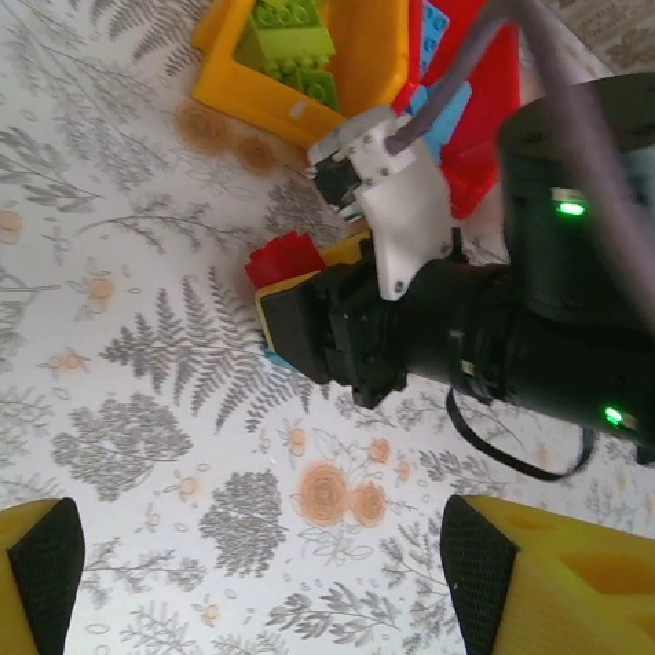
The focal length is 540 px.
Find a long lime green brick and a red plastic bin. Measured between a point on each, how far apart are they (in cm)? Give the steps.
Long lime green brick: pixel (315, 83), depth ≈ 36.9 cm
Red plastic bin: pixel (471, 152), depth ≈ 42.5 cm
Offset across the image ≈ 13.4 cm
Depth offset = 42.5 − 36.9 = 5.6 cm
Distance = √(offset across the image² + depth offset²) = √(13.4² + 5.6²) = 14.5 cm
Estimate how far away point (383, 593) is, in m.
0.366
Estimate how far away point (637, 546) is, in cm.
6.9
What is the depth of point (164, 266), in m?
0.319
